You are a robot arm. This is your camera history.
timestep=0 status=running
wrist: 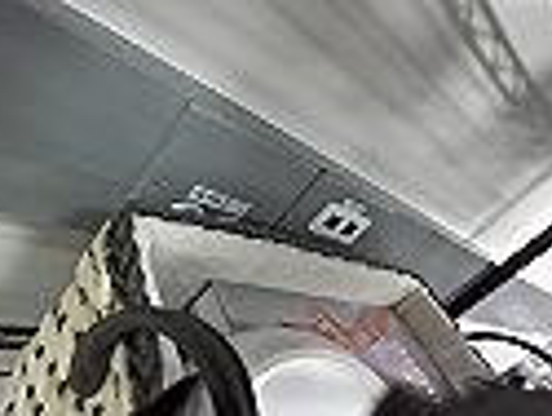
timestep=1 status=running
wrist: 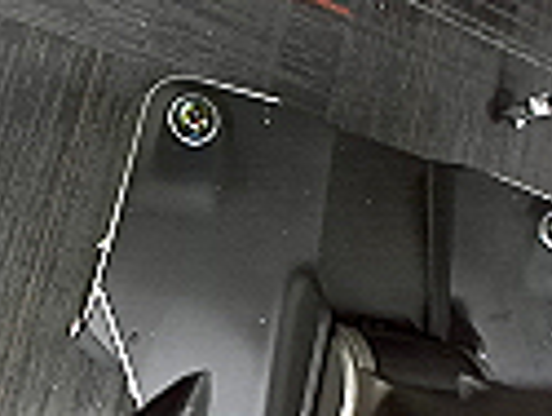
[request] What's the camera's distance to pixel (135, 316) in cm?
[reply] 37.3
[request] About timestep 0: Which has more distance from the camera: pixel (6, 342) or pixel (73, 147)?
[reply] pixel (6, 342)
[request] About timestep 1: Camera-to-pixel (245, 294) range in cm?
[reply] 41.5
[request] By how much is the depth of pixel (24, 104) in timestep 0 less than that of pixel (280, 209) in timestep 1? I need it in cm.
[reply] 25.3
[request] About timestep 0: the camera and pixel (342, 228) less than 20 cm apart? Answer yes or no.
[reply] No.
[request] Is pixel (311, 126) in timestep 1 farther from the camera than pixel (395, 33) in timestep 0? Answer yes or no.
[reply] Yes.
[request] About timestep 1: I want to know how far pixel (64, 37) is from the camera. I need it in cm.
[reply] 61.1
